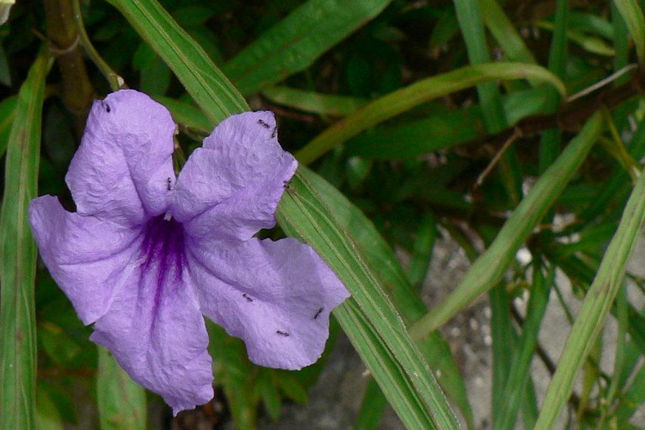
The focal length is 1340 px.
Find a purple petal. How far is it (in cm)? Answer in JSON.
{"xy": [160, 334], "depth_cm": 19.0}
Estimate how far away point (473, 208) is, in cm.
32.2
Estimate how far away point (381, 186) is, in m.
0.33
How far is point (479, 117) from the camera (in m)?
0.29
